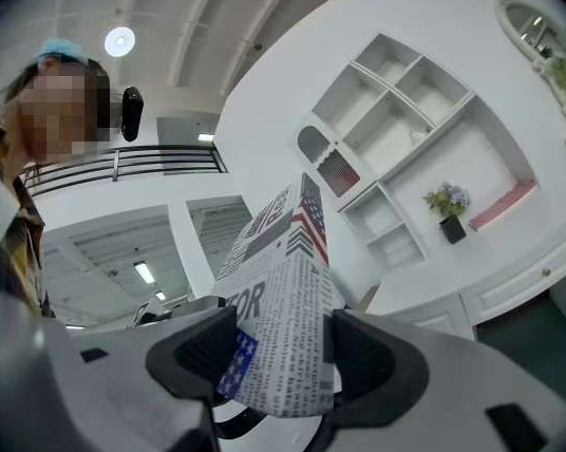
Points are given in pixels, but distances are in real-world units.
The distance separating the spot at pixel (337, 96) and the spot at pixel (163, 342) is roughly 41.9 cm.
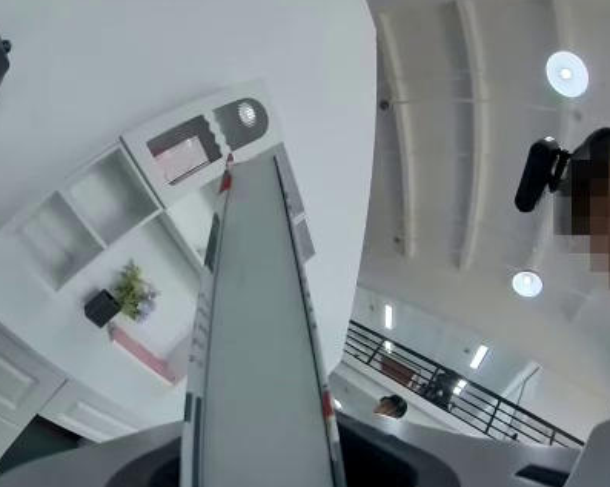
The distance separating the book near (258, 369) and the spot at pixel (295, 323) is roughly 2.1 cm.
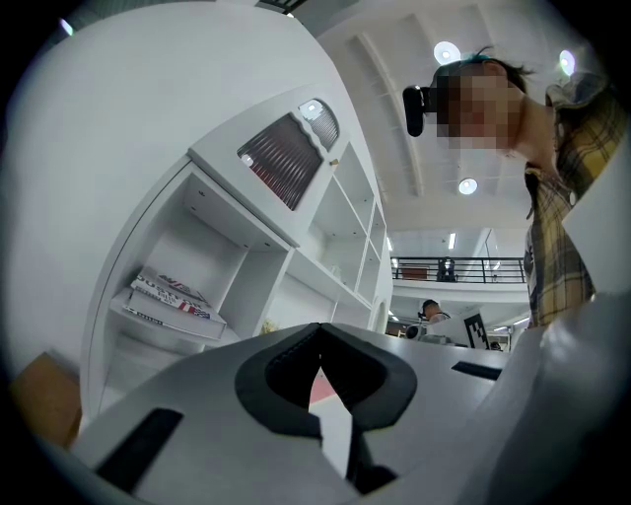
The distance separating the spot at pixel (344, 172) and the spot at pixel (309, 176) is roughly 48.9 cm.
